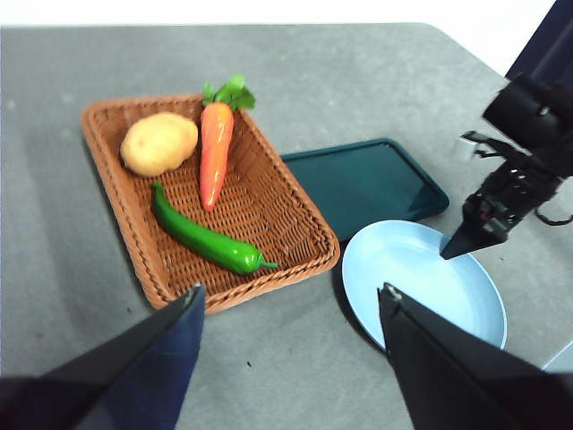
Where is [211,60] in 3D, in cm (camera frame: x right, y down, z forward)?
(-14.0, -26.6, 70.0)

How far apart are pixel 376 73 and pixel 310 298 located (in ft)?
1.871

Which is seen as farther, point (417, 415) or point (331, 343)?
point (331, 343)

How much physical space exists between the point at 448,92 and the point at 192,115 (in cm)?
58.7

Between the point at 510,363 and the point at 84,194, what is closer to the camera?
the point at 510,363

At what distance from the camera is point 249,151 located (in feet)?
1.662

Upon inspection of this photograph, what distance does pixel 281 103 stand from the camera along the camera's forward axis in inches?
26.44

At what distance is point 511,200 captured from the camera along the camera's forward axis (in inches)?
16.72

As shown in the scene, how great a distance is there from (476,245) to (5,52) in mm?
681

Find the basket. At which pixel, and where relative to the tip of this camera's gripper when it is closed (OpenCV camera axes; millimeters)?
(295,202), offset (3, -42, 319)

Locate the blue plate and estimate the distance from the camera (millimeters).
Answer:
[394,260], 509 millimeters

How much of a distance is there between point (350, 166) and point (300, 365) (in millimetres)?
315

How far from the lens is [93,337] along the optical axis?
35.7cm

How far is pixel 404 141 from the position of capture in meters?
0.695

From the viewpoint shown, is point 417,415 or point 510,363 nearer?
point 510,363

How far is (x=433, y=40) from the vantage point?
1035 mm

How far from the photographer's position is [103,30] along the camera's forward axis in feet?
2.203

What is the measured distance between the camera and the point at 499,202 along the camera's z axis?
1.424 feet

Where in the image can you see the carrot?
(213, 152)

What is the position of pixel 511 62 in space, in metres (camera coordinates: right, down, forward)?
(0.801, -0.564, 1.500)
